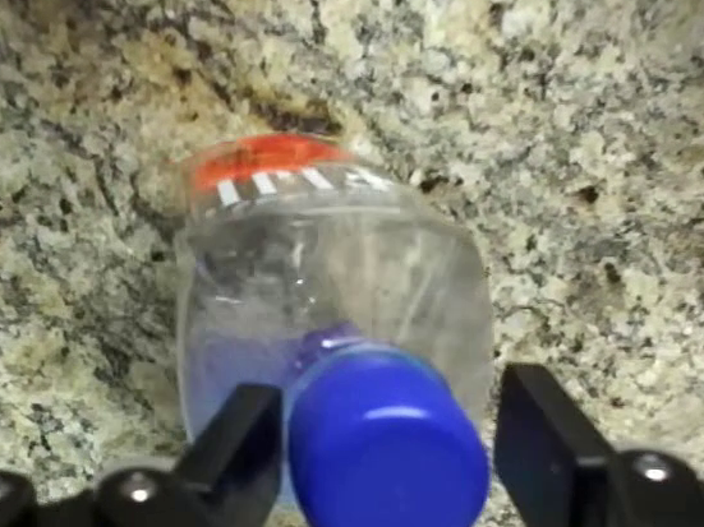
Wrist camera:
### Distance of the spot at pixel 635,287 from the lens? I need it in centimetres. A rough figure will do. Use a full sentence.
The spot at pixel 635,287 lies at roughly 34cm from the camera.

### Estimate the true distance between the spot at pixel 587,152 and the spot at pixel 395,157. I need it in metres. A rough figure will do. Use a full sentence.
As the crow flies, the spot at pixel 587,152 to the spot at pixel 395,157 is 0.06m.

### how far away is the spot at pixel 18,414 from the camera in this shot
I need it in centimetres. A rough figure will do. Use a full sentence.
The spot at pixel 18,414 is at a depth of 31cm.

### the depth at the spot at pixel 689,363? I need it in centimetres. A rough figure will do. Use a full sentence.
The range from the camera to the spot at pixel 689,363 is 35cm.

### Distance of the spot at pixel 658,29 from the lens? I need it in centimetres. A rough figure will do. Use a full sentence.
From the viewpoint of this photo, the spot at pixel 658,29 is 32cm away.

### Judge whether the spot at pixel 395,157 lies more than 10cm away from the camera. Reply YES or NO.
YES

